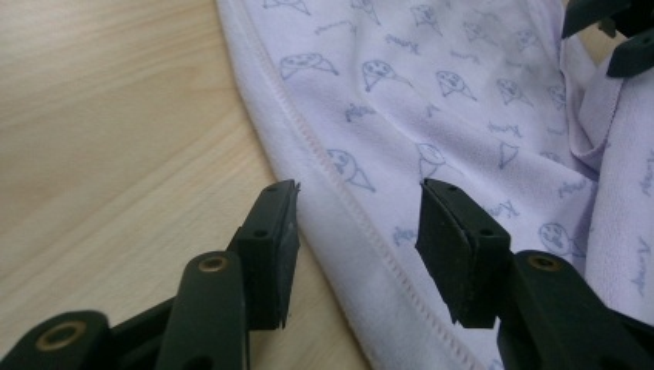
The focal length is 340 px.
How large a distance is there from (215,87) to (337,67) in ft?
0.201

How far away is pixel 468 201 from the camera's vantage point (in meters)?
0.089

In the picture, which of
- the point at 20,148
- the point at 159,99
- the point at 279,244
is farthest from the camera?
the point at 159,99

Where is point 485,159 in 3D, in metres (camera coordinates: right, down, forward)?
(0.090, -0.015, 0.191)

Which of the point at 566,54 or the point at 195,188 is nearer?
the point at 195,188

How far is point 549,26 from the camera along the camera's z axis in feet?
1.064

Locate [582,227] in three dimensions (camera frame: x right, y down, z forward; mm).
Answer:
(146, 24, 190)

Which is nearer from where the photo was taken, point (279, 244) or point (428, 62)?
point (279, 244)

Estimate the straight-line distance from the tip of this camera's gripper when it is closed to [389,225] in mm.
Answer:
28

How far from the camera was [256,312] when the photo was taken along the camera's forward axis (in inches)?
2.98

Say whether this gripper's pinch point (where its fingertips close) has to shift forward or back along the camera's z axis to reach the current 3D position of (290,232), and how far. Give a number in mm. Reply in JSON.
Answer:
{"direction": "back", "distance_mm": 23}

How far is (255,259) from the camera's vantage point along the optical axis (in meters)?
0.073

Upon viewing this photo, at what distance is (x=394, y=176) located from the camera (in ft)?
0.510

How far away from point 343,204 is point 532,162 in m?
0.140

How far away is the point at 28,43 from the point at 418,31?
0.215 meters

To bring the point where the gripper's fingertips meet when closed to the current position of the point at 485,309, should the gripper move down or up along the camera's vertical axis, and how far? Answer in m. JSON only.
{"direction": "down", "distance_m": 0.020}

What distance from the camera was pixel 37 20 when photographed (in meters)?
0.136

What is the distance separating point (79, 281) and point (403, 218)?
116 millimetres

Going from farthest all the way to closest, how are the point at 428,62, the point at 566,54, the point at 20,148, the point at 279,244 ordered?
1. the point at 566,54
2. the point at 428,62
3. the point at 20,148
4. the point at 279,244

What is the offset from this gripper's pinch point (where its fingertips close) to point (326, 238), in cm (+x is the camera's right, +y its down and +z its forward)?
(-1.0, 1.1, 0.1)

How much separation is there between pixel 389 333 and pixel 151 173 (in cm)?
10.0

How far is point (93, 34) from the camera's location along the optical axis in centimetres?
14.2

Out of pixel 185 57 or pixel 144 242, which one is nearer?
pixel 144 242

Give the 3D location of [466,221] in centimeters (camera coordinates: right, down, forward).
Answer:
(3.3, 0.8, 7.9)

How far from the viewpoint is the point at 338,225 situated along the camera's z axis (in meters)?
0.117

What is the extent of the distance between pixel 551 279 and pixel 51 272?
0.429 feet

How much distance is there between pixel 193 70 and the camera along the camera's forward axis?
0.504 feet
